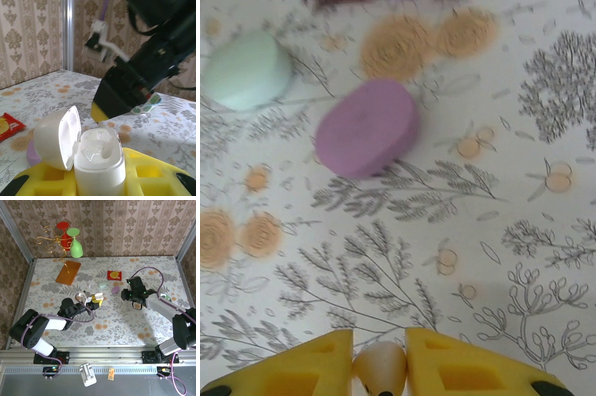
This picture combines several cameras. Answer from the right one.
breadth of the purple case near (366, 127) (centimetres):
5.9
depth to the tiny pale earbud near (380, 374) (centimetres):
7.9
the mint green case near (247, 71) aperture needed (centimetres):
6.1
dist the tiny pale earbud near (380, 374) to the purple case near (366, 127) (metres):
0.132
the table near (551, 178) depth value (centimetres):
17.3
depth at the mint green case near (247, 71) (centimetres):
21.7
